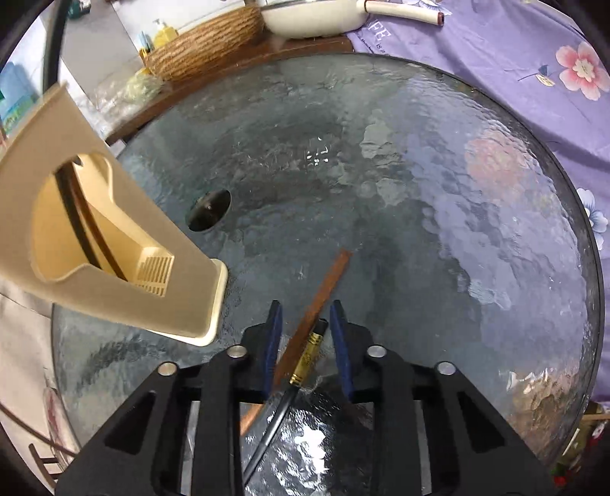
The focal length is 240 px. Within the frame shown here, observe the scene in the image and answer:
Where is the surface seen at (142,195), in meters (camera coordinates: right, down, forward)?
(-0.074, -0.023, 0.086)

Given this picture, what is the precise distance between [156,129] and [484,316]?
0.545m

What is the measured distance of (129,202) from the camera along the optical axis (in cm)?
7.8

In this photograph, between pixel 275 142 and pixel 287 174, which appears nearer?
pixel 287 174

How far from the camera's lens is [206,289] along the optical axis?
13.8 cm

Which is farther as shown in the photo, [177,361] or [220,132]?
[220,132]

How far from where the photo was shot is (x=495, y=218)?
0.137 metres

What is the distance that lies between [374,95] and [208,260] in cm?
26.0

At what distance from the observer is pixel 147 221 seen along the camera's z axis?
0.298 feet

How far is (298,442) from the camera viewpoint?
10.5cm

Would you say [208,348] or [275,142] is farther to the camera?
[275,142]

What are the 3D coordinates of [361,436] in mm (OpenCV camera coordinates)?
(33, 109, 100)

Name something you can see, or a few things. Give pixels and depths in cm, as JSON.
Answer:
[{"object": "brown chopstick", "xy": [324, 286], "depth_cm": 14.7}]

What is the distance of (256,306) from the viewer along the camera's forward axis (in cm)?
15.0

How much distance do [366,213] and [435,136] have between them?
4.76 inches

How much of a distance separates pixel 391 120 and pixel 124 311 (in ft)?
0.871

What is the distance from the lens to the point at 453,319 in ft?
0.387

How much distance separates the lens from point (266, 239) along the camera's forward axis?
0.566 feet
